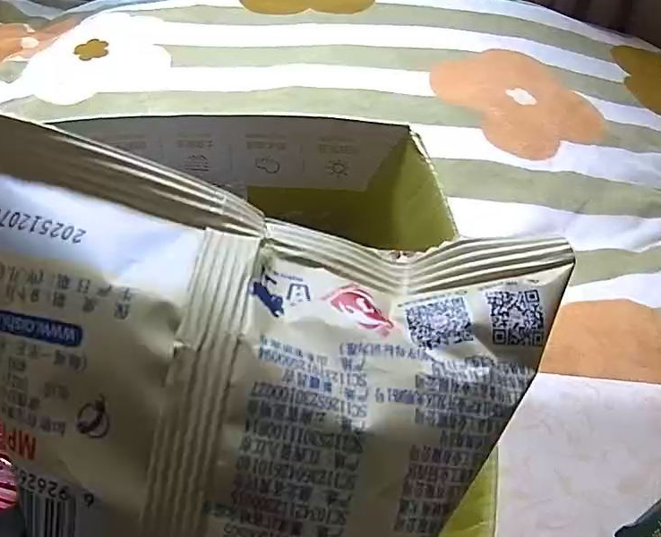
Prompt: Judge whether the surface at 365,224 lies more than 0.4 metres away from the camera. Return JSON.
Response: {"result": false}

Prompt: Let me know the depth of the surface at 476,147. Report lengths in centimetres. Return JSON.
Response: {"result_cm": 75.1}

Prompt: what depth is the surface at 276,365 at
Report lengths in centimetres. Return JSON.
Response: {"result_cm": 7.4}

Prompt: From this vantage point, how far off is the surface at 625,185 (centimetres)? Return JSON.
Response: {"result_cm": 72.9}

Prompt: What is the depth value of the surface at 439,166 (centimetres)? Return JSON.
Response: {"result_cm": 72.4}

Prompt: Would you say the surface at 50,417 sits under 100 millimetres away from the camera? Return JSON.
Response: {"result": true}

